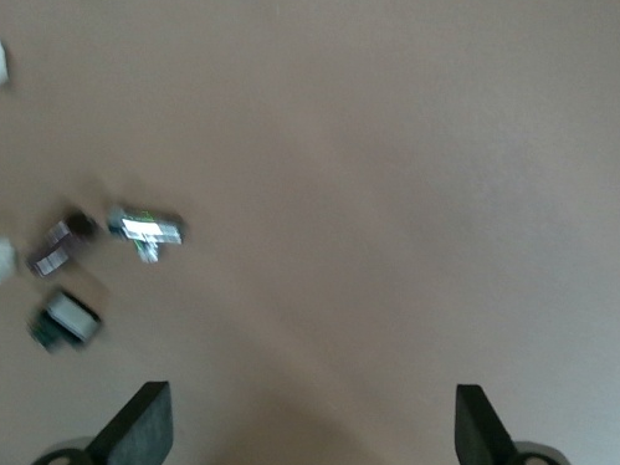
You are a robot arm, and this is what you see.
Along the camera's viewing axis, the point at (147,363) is 50.6cm out.
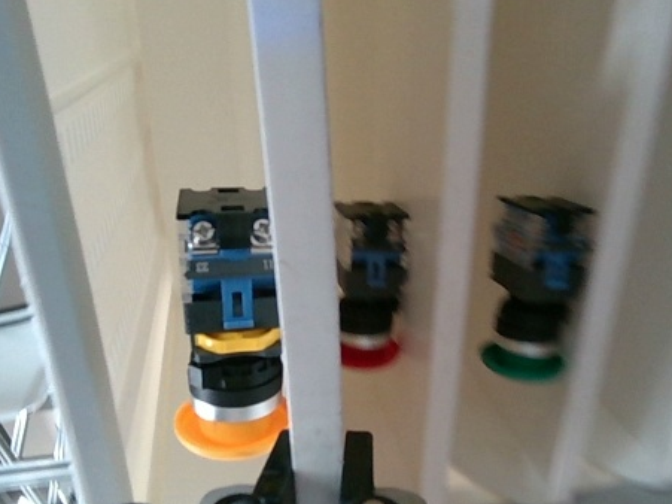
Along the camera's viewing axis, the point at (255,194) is 21.7cm out.
